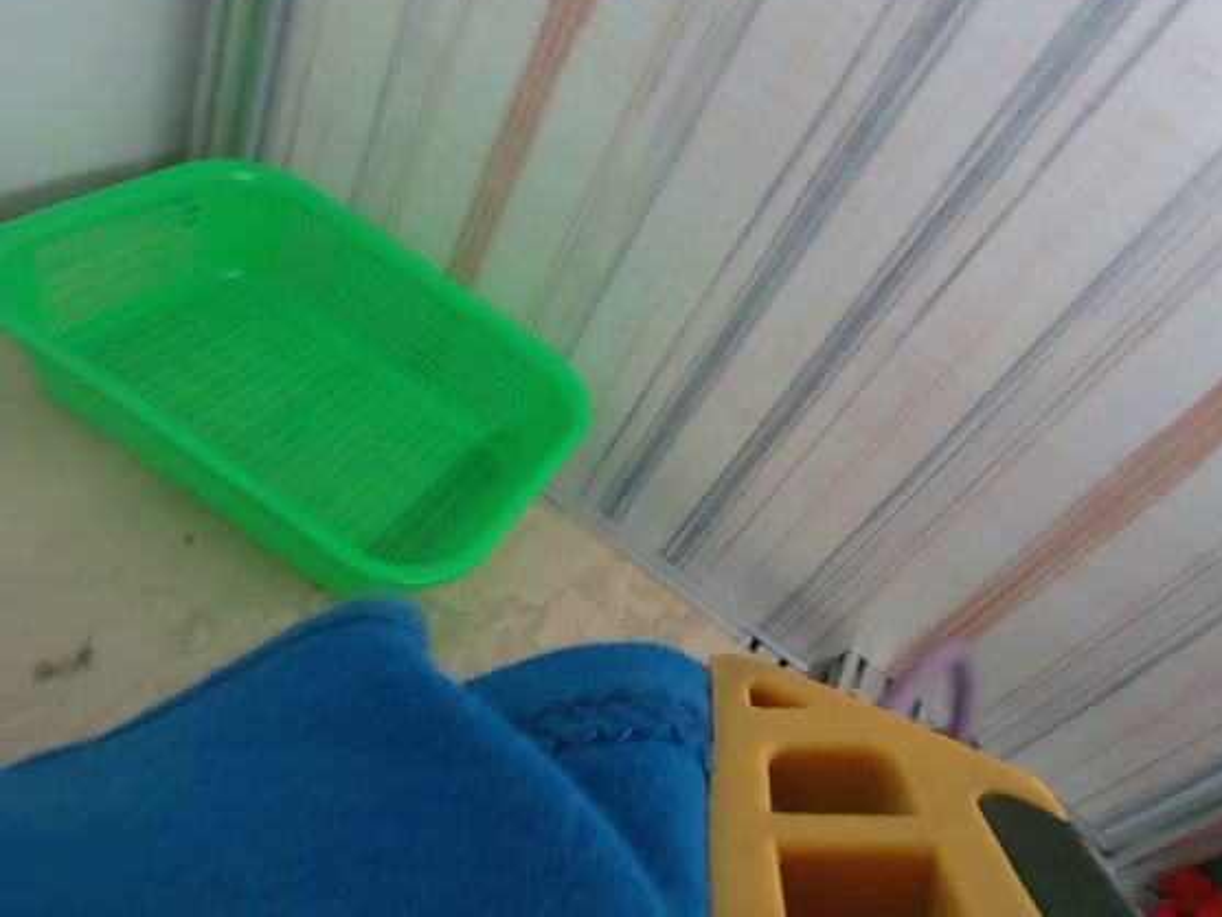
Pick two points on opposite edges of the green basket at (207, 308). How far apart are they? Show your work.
Actual size ≈ 37.3 cm
Opposite edges: (63, 204), (512, 520)
Apparent size = √((512 - 63)² + (520 - 204)²) = 549 px
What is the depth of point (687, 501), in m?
0.767
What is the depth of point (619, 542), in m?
0.767
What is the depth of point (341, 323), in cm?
73.7
